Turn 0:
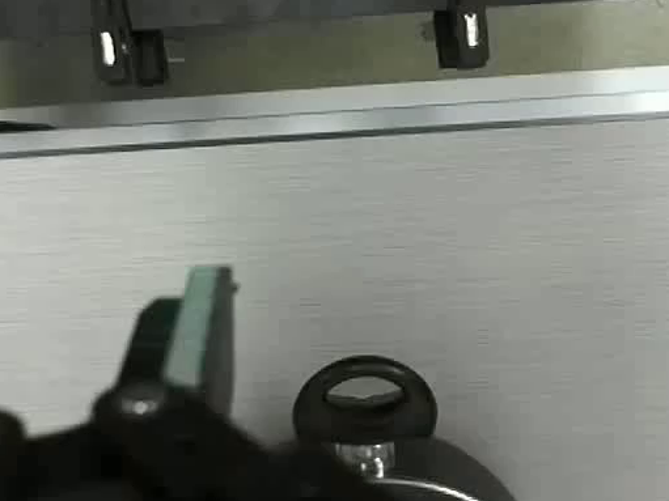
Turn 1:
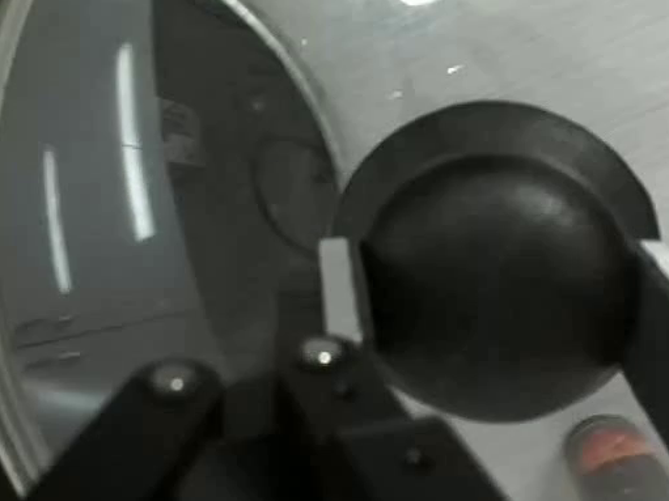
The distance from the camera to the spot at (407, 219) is 0.16 metres.
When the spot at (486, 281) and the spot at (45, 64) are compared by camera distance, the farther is the spot at (45, 64).
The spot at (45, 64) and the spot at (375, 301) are 0.11 metres apart.
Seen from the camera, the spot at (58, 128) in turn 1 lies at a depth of 0.22 metres.
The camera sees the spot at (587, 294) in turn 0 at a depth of 0.66 metres.
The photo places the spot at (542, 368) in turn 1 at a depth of 0.16 metres.
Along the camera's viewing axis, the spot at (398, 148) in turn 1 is 0.17 metres out.
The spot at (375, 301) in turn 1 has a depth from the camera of 0.16 metres.
